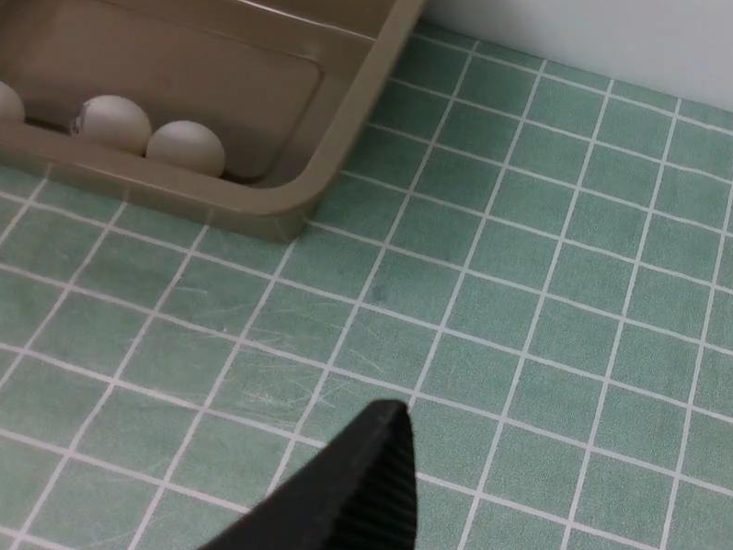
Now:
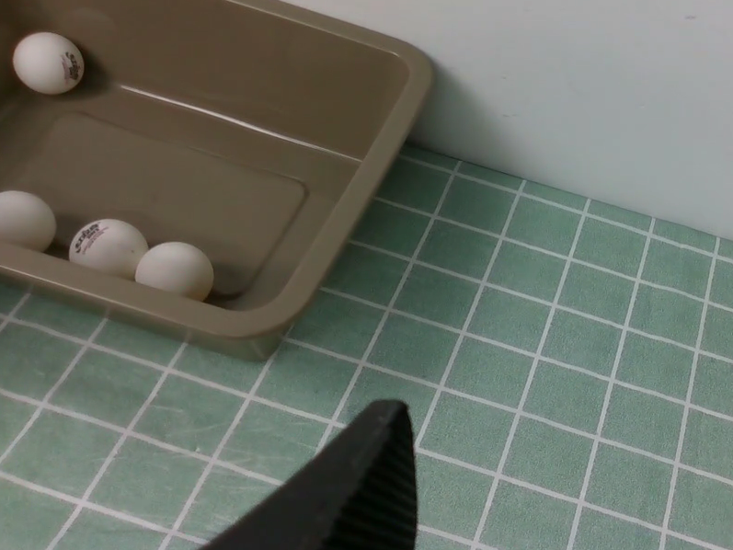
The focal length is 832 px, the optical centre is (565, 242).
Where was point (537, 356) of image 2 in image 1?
[561, 239]
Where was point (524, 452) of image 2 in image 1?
[550, 333]
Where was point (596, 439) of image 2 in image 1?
[621, 319]
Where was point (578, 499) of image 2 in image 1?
[603, 377]
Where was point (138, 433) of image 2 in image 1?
[164, 314]
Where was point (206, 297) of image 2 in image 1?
[223, 175]
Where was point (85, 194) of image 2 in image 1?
[97, 78]
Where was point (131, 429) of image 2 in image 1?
[158, 310]
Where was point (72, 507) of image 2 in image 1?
[104, 385]
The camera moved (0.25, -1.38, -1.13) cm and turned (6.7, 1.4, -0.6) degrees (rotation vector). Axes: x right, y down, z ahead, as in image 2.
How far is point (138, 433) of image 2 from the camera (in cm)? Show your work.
Same point in image 1: (164, 314)
Lens distortion: small
With the camera's turn undone = (164, 314) rotated by (-6.7, -1.4, 0.6) degrees = (130, 411)
Disparity in y = 411 - 433 = -22 px
Pixels from centre = 411 - 242 = 169 px
Depth = (focal length × move down - pixels from centre × move ahead) / disparity = (832 × (-1.38) - 169 × (-1.13)) / (-22) = (-1148.16 - (-190.97)) / (-22) = -957.19 / (-22) = 43.5 cm
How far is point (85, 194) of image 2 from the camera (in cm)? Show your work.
Same point in image 1: (97, 78)
Lens distortion: small
With the camera's turn undone = (97, 78) rotated by (-6.7, -1.4, 0.6) degrees = (79, 171)
Disparity in y = 171 - 194 = -23 px
Pixels from centre = 171 - 242 = -71 px
Depth = (focal length × move down - pixels from centre × move ahead) / disparity = (832 × (-1.38) - (-71) × (-1.13)) / (-23) = (-1148.16 - 80.23) / (-23) = -1228.39 / (-23) = 53.4 cm
